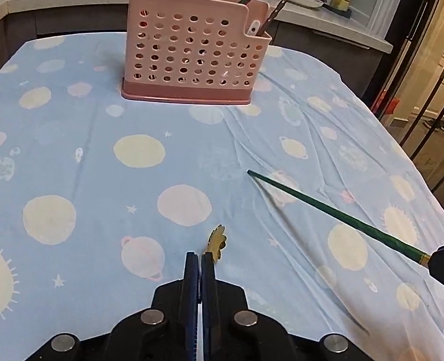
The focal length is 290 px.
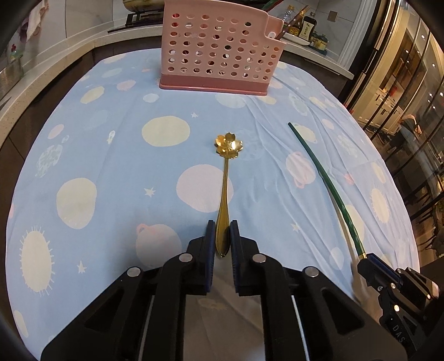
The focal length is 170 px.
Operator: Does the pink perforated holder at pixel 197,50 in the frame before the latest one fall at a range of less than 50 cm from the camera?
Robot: yes
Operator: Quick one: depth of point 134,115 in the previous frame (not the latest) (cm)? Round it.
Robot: 33 cm
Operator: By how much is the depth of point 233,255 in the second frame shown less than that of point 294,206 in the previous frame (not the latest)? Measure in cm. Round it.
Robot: 21 cm
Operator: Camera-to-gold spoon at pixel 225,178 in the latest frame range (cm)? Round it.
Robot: 15 cm
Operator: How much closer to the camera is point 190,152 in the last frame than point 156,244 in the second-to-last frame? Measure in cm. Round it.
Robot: 6 cm
